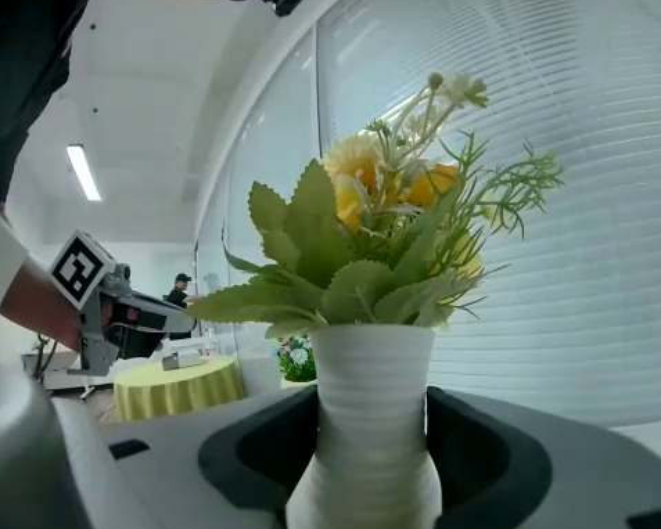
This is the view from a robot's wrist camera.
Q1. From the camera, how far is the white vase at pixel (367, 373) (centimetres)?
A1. The white vase at pixel (367, 373) has a depth from the camera of 7.9 cm.

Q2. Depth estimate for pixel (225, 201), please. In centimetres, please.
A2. Pixel (225, 201) appears at a camera distance of 137.6 cm.

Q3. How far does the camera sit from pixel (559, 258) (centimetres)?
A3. Pixel (559, 258) lies at roughly 15.6 cm from the camera.

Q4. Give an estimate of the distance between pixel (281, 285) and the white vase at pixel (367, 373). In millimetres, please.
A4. From pixel (281, 285) to the white vase at pixel (367, 373) it is 56 mm.

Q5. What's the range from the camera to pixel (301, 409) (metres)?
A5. Relative to the camera, pixel (301, 409) sits at a depth of 0.084 m.

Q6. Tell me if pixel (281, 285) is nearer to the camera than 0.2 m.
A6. yep

